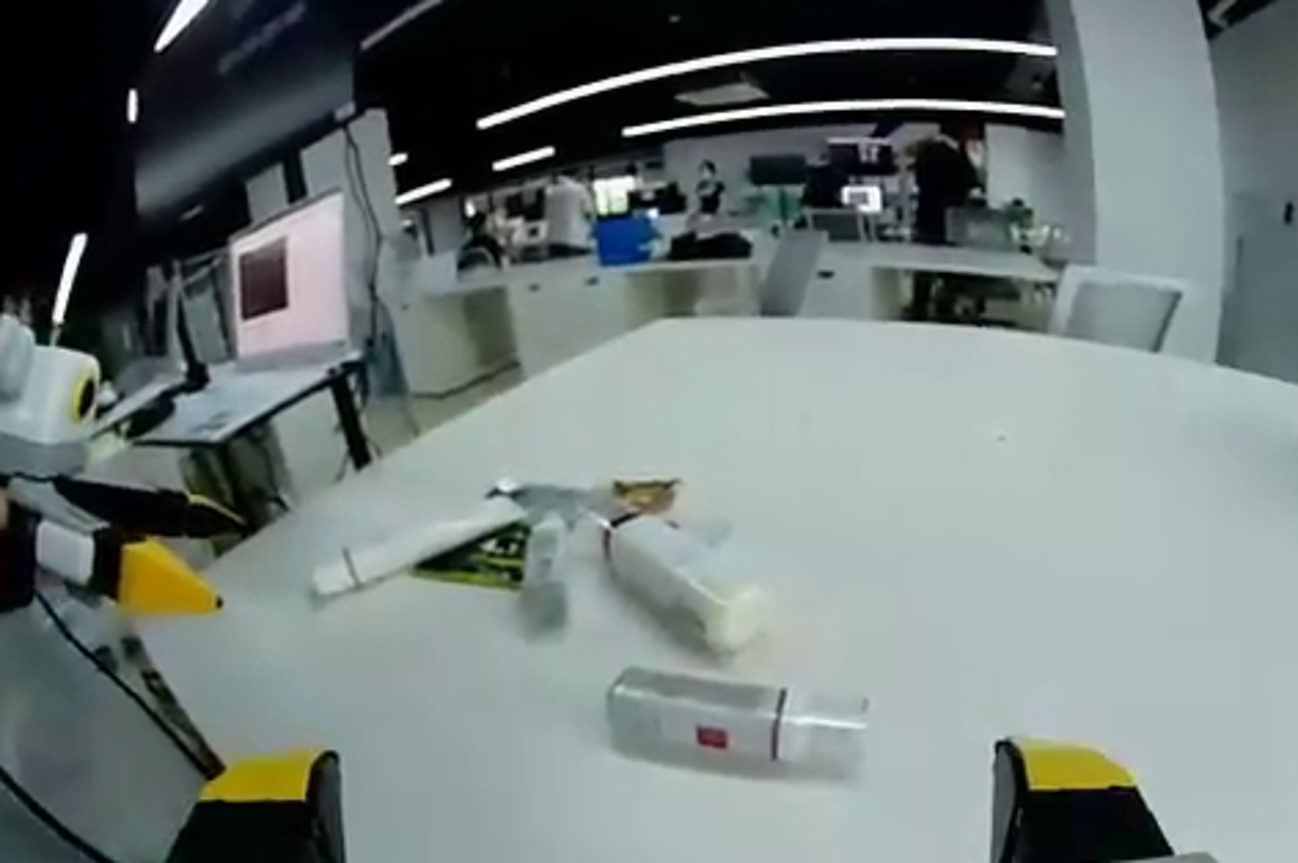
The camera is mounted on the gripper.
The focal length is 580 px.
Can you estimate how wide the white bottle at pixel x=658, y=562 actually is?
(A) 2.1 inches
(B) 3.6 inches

A

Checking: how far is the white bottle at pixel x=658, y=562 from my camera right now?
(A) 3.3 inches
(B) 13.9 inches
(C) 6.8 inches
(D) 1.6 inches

B

